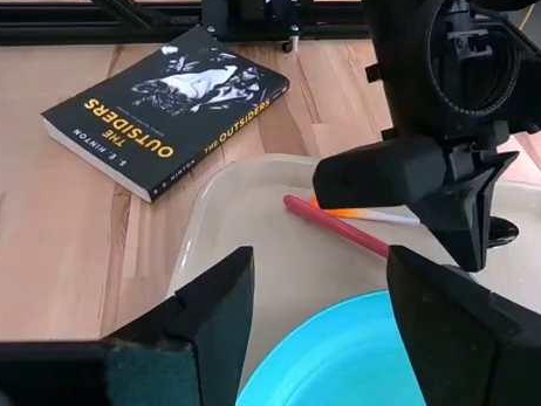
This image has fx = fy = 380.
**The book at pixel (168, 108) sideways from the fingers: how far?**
13.3 cm to the left.

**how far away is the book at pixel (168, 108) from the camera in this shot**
37.6 cm.

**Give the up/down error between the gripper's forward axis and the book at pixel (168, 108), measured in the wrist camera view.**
0.6 cm up.

